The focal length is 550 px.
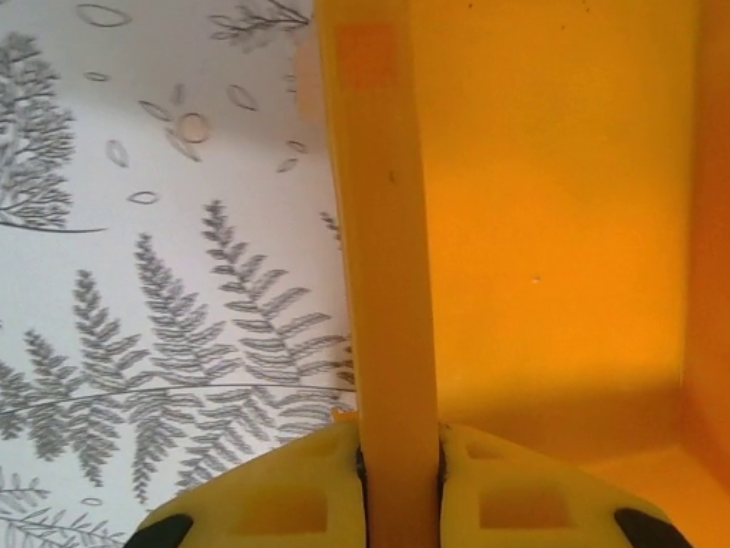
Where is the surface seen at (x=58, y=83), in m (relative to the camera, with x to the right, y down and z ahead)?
(-0.073, -0.046, 0.133)

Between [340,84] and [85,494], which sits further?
[85,494]

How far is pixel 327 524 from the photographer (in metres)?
0.062

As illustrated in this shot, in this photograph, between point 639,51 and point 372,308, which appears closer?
point 372,308

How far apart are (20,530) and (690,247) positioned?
210mm

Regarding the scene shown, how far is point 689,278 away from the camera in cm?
16.4

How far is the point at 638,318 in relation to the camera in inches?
6.51

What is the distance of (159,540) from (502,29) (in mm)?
131

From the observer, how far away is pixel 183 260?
0.147 metres

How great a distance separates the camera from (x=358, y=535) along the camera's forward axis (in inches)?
2.48

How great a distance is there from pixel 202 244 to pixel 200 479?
0.227ft

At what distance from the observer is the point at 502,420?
16.7 centimetres

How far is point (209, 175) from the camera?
14.2 cm

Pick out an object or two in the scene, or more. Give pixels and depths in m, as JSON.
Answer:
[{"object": "yellow-orange bin", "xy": [558, 190], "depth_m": 0.149}]

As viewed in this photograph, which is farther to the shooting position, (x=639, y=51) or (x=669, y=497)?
(x=669, y=497)

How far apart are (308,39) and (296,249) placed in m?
0.054

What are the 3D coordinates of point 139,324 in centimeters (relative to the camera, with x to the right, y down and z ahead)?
(-6.0, 1.3, 15.0)

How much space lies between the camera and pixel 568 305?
16.0 centimetres
